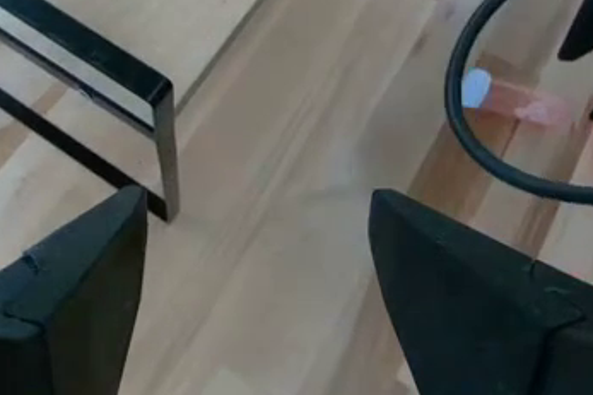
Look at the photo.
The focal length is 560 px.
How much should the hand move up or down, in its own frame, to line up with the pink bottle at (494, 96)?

down by 5.9 centimetres

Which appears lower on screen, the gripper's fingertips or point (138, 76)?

the gripper's fingertips

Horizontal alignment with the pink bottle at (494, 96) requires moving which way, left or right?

right

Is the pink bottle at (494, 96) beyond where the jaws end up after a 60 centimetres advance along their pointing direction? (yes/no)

no

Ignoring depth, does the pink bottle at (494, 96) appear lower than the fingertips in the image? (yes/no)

no

